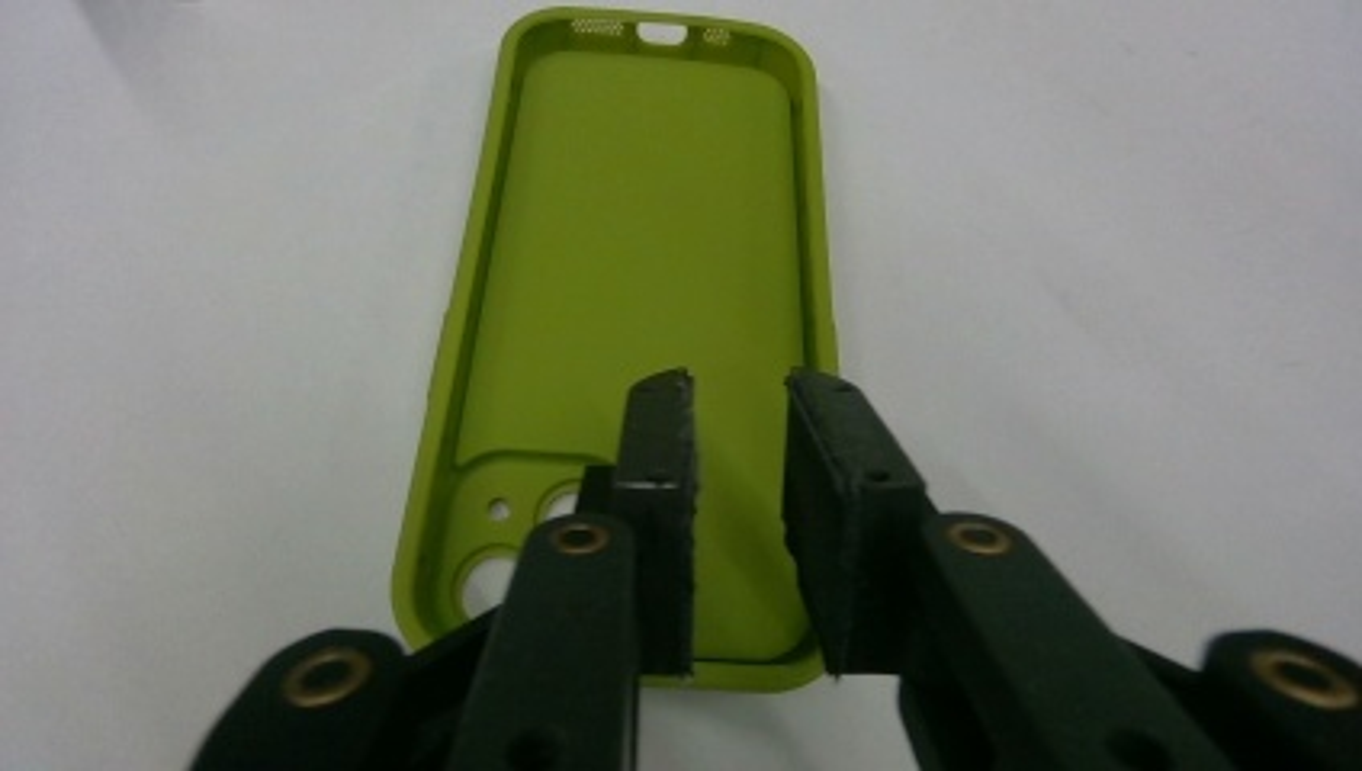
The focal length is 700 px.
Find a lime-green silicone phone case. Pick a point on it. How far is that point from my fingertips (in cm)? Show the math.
Where the fingertips would meet: pixel (734, 438), depth ≈ 11.2 cm
Lime-green silicone phone case: pixel (644, 255), depth ≈ 15.7 cm
Ahead = object depth − fingertip depth = 15.7 − 11.2 = 4.5 cm
Right of the fingertips ≈ -1.7 cm
Down from the fingertips ≈ -3.8 cm
Straight-line distance = √(ahead² + right² + down²) = √(4.5² + (-1.7)² + (-3.8)²) = 6.1 cm
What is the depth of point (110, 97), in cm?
16.3
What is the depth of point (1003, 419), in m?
0.15
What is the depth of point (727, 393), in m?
0.14
